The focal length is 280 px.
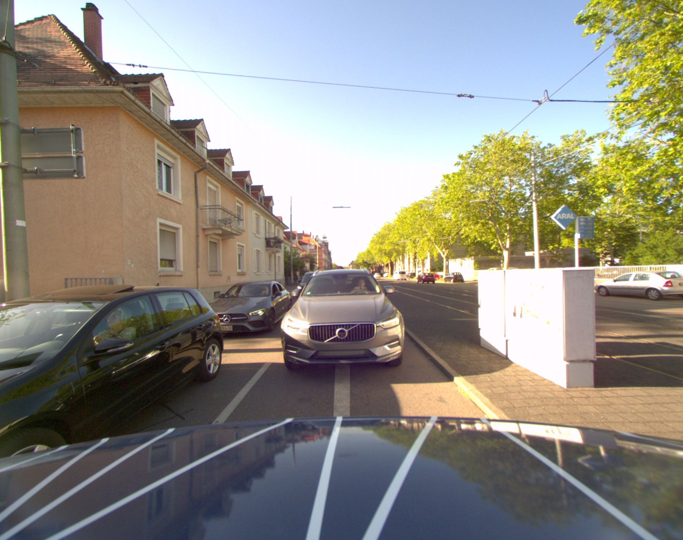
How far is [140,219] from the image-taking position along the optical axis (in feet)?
33.3

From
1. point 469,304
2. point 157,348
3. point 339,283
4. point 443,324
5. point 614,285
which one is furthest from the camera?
point 614,285

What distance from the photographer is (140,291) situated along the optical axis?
999 cm

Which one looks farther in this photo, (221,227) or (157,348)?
(221,227)

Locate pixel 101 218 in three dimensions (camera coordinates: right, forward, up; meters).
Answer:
(-7.87, 9.20, 1.70)

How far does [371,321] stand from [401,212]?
195 ft

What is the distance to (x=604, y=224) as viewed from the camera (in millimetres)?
42284

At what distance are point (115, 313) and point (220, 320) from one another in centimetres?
435

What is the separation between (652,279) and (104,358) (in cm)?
2105

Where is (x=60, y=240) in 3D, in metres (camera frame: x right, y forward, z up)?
(-9.28, 9.20, 0.95)

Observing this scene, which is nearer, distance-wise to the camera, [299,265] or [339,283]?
[339,283]

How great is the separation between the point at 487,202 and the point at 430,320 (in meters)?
22.9

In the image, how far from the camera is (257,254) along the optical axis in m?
23.8

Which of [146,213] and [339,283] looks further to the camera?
[146,213]

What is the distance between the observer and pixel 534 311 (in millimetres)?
3675

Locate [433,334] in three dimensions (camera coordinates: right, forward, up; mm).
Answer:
(2290, 6947, -1599)

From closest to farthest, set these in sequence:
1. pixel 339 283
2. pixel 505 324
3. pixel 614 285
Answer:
pixel 505 324 → pixel 339 283 → pixel 614 285

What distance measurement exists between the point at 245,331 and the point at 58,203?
8.10 meters

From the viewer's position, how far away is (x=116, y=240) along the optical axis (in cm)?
921

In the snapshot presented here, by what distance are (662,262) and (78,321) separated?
109 feet

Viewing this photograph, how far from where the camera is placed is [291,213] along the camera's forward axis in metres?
38.8

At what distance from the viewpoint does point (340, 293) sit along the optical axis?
7275 millimetres

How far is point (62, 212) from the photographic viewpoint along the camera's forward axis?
361 inches
